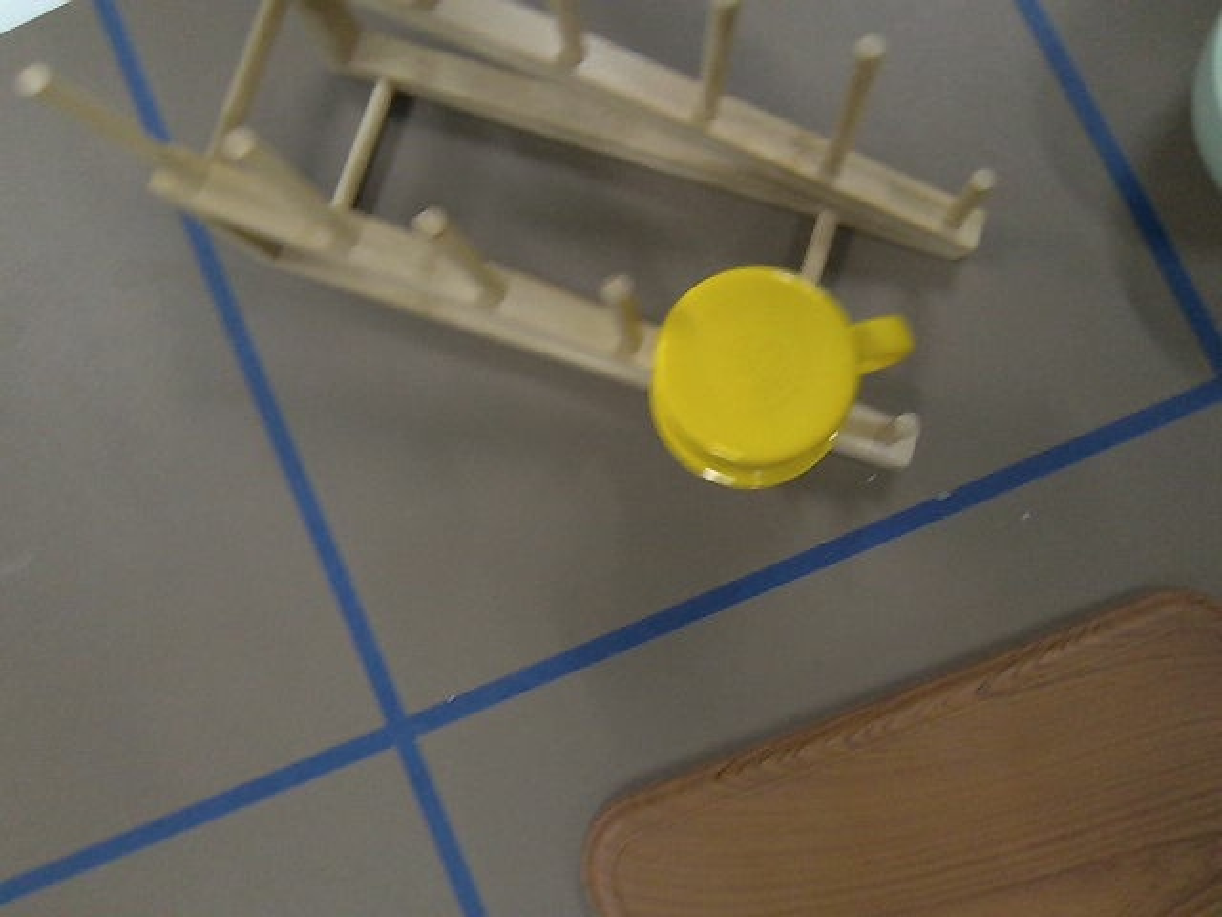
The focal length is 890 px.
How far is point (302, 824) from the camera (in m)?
0.396
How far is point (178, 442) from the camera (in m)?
0.415
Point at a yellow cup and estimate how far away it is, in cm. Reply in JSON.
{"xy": [760, 358], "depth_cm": 28.4}
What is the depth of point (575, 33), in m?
0.334
